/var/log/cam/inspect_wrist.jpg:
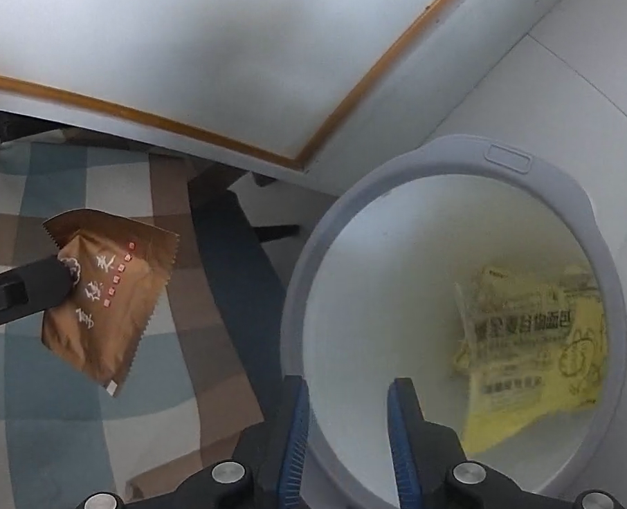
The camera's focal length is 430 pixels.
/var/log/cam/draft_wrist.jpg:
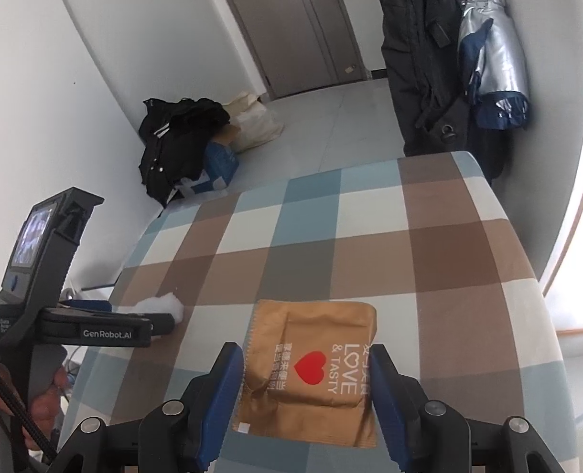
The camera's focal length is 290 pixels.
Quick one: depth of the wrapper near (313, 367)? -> 10.7 cm
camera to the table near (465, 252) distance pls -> 19.3 cm
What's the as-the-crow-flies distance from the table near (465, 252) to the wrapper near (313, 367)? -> 15.4 cm
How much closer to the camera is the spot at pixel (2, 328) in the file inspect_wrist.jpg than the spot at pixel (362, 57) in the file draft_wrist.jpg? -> 174.5 cm
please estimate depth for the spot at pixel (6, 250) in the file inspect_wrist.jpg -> 26.9 cm
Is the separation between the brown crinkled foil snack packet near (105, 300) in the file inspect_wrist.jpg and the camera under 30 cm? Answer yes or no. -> yes
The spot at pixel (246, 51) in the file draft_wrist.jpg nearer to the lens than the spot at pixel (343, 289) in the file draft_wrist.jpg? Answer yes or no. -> no
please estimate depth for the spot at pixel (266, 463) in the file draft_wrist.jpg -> 13.9 cm
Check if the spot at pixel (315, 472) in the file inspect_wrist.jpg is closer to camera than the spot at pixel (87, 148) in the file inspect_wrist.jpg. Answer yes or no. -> yes
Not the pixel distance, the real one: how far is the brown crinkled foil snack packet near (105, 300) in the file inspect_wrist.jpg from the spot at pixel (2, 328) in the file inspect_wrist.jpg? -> 16.2 cm
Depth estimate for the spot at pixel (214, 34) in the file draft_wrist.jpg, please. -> 177.1 cm
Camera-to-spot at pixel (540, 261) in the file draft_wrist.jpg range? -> 26.8 cm
